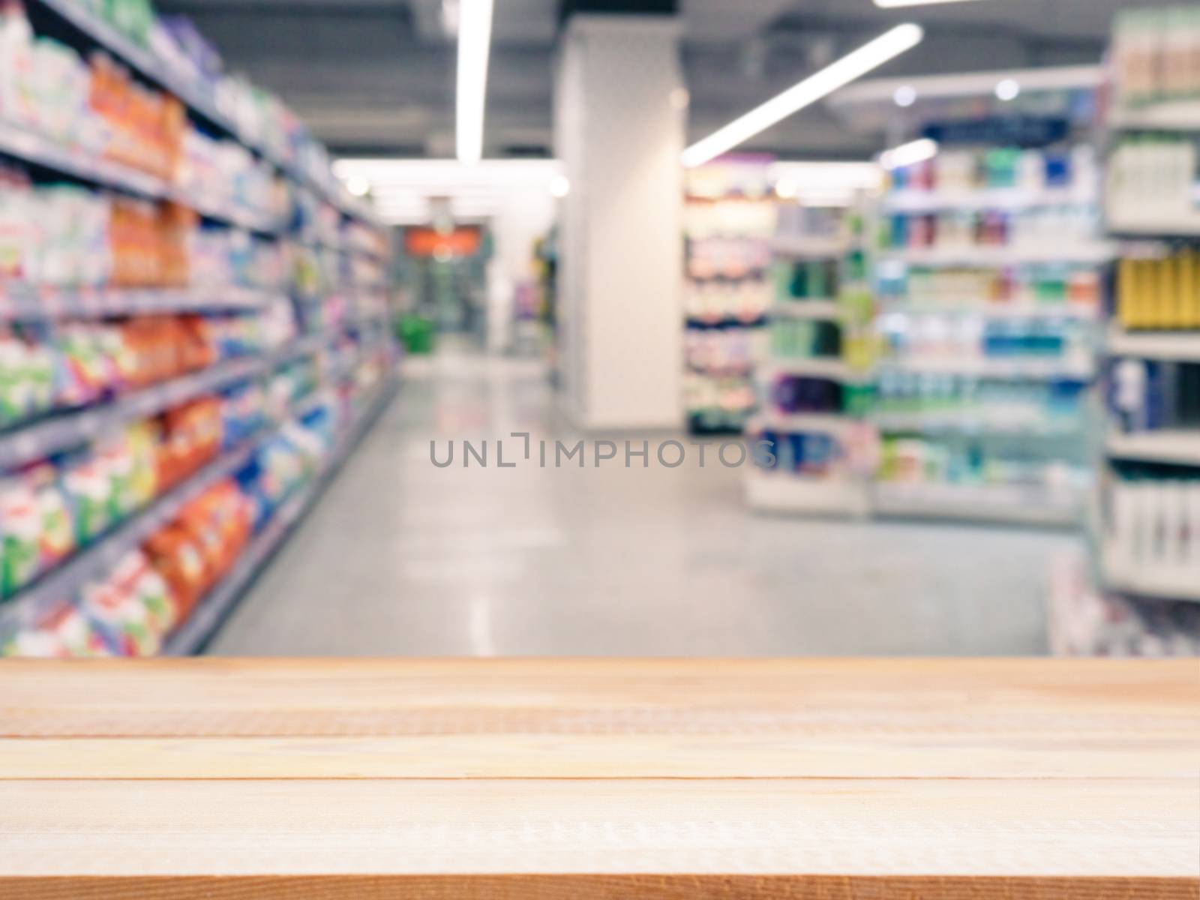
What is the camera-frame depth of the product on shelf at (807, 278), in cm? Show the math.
Opposite edges: (776, 278), (839, 278)
Actual size parallel to the image plane ≈ 33.3 cm
Size in the image = 839 − 776 = 63 px
Focal length ≈ 1220 px
Depth = focal length × actual size ÷ size in the image = 1220 × 33.3 ÷ 63 = 644.9 cm
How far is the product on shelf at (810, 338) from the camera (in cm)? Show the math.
Opposite edges: (768, 338), (842, 338)
Actual size parallel to the image plane ≈ 38.8 cm
Size in the image = 842 − 768 = 74 px
Depth = focal length × actual size ÷ size in the image = 1220 × 38.8 ÷ 74 = 639.7 cm
